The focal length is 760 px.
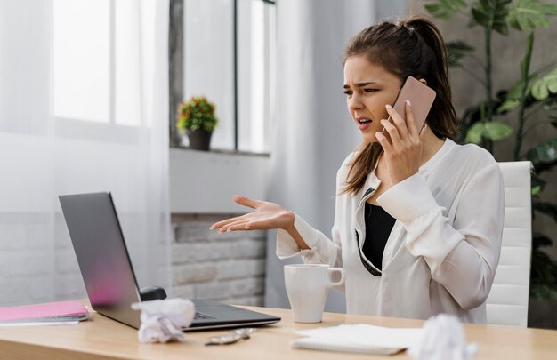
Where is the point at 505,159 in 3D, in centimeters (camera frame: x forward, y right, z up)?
(357, 107, 10)

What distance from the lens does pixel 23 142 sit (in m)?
2.17

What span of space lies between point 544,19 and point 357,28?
0.79 metres

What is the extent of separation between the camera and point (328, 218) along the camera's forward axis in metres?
3.25

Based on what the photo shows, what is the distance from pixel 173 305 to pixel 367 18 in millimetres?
2580

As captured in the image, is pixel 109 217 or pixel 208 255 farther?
pixel 208 255

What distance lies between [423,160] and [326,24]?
170cm

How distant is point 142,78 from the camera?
2590mm

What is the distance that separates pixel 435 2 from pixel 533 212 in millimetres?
1135

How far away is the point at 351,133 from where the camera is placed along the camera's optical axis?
131 inches

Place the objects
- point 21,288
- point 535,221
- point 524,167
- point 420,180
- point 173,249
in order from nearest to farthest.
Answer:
point 420,180, point 524,167, point 21,288, point 173,249, point 535,221

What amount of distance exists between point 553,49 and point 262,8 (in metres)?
1.35

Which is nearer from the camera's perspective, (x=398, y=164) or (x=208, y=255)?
(x=398, y=164)

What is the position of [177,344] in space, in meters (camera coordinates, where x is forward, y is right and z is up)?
(1.03, -0.14, -0.22)

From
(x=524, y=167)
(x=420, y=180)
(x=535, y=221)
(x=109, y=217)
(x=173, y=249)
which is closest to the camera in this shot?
(x=109, y=217)

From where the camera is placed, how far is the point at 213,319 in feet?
3.89

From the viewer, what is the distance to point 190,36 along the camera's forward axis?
3.09m

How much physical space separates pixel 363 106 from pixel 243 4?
5.89 ft

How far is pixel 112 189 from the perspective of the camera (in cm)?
244

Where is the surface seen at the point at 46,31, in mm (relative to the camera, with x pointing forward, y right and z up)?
(2223, -680, 436)

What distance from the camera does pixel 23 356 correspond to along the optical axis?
1086mm

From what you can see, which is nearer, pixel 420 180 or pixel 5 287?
pixel 420 180

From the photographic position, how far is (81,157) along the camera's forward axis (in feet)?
7.73
